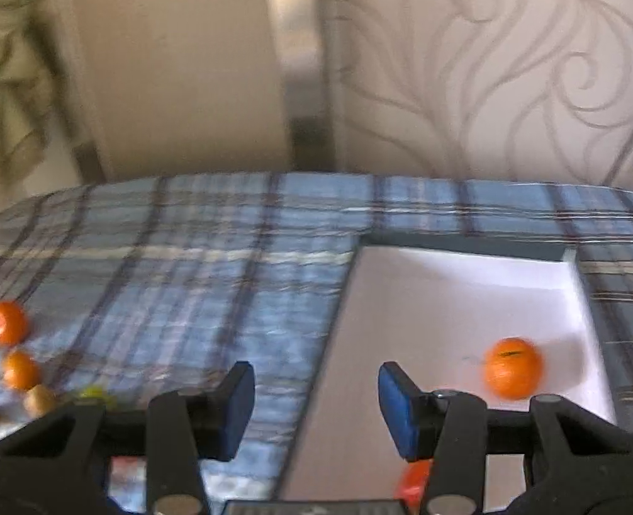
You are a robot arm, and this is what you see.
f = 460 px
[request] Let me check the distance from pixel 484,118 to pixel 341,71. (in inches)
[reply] 7.5 inches.
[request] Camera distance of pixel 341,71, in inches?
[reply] 21.6 inches.
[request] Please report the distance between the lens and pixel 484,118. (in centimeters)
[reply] 55.2 centimeters.
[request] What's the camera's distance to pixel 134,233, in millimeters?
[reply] 456 millimeters.
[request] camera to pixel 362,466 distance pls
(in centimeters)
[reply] 23.7 centimeters.
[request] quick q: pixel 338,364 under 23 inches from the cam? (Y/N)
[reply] Y.
